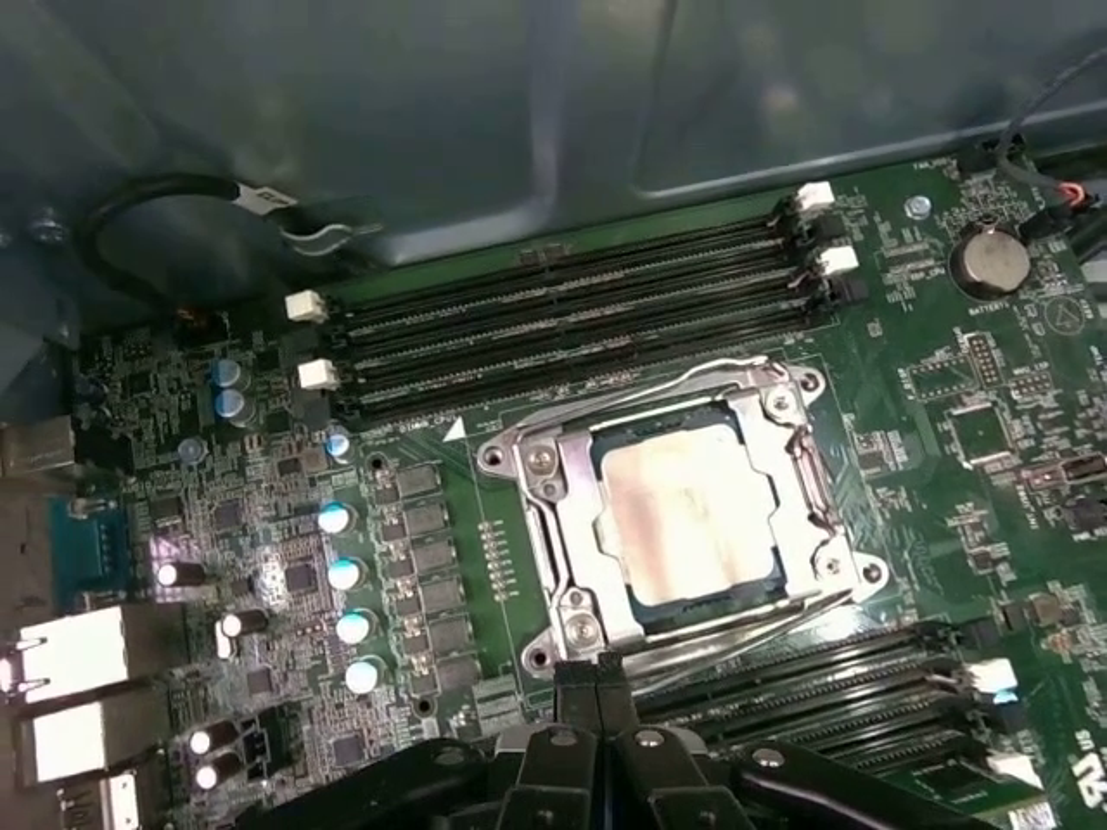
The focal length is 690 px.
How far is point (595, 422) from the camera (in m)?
0.194
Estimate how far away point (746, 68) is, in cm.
15.8
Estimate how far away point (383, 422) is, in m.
0.193
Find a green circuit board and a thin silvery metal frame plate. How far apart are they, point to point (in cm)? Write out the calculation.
Green circuit board: at (959, 398), depth ~ 20.0 cm
Thin silvery metal frame plate: at (543, 453), depth ~ 18.8 cm
Gap in the image plane ~ 12.3 cm
Depth gap = 20.0 - 18.8 = 1.2 cm
Distance = sqrt(gap in the image plane**2 + depth gap**2) = sqrt(12.3**2 + 1.2**2) = 12.4 cm
